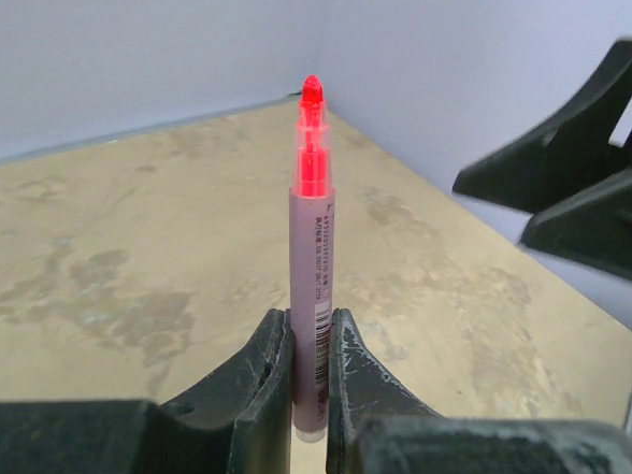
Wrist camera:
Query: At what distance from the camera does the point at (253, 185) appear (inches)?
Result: The point at (253, 185) sits about 25.5 inches away.
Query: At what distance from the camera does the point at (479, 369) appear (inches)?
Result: The point at (479, 369) sits about 20.5 inches away.
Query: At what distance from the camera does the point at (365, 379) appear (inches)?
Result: The point at (365, 379) sits about 3.5 inches away.
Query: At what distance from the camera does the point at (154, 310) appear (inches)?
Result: The point at (154, 310) sits about 18.0 inches away.
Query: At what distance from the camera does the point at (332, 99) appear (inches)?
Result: The point at (332, 99) sits about 36.2 inches away.
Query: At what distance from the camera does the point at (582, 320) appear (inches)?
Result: The point at (582, 320) sits about 25.4 inches away.
